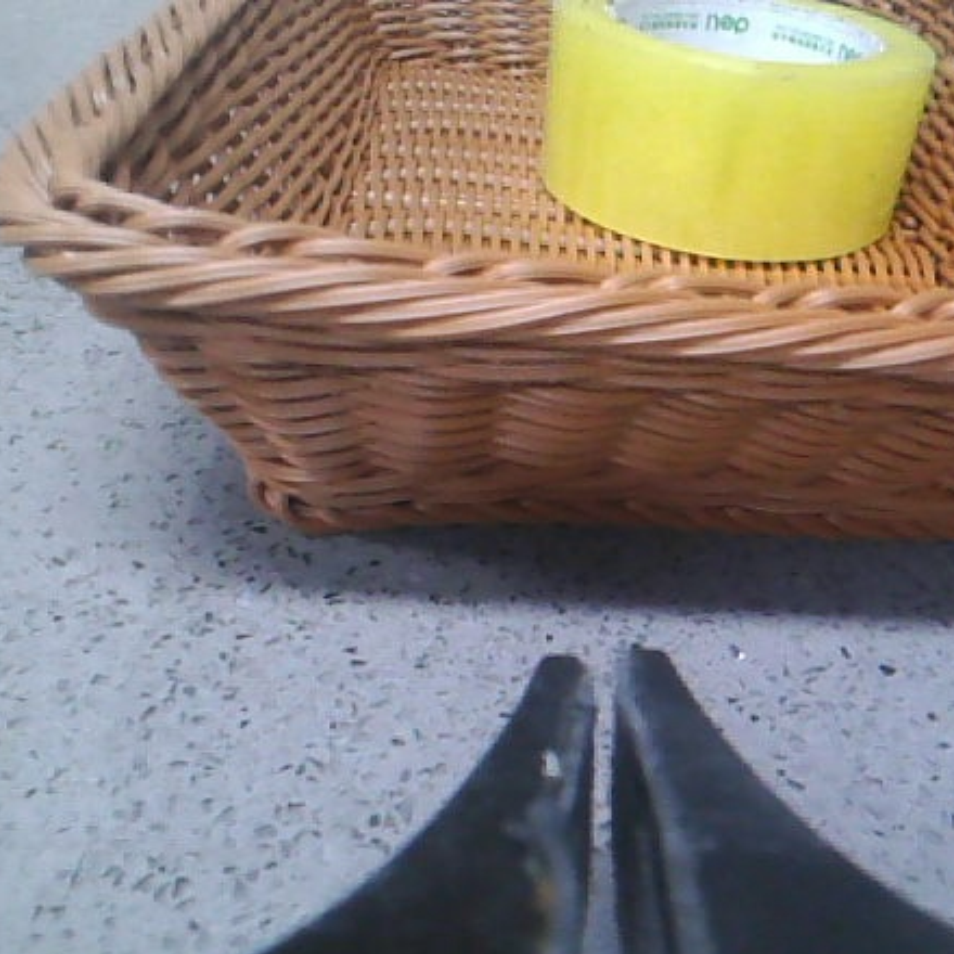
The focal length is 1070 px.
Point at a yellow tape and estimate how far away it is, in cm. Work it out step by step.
Position in the image: (742, 126)
Opposite edges: (545, 131), (916, 131)
Span in pixels = 916 - 545 = 371 px
Physical span ≈ 10.4 cm
Depth = focal length × physical span / span in pixels = 1070 × 10.4 / 371 = 30.0 cm
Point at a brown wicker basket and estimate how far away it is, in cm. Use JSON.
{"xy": [623, 391], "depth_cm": 16.2}
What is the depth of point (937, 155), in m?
0.336
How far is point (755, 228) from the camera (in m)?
0.292
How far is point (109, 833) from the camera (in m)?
0.145
